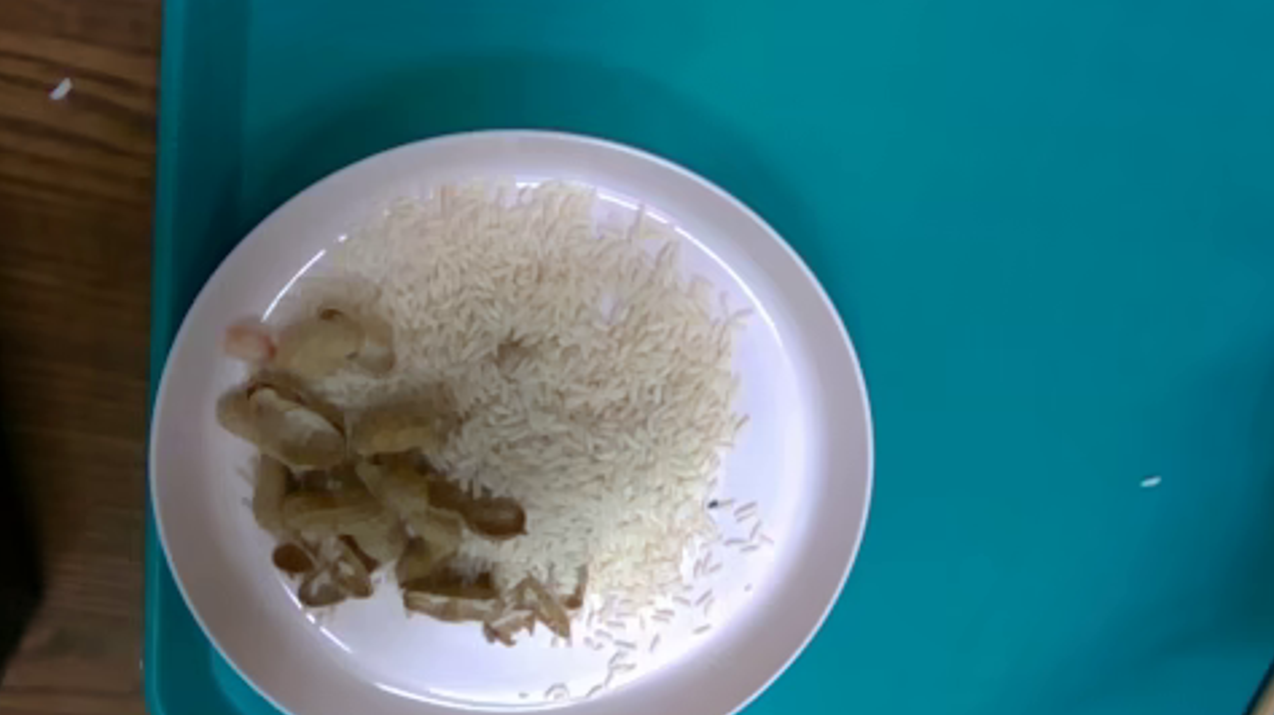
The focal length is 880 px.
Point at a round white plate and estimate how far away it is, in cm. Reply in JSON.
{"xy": [460, 708], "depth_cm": 26.9}
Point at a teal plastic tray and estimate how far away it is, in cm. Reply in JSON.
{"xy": [1106, 184], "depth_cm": 22.7}
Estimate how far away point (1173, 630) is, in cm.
29.1
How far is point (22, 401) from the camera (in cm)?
22.7
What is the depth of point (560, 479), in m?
0.23
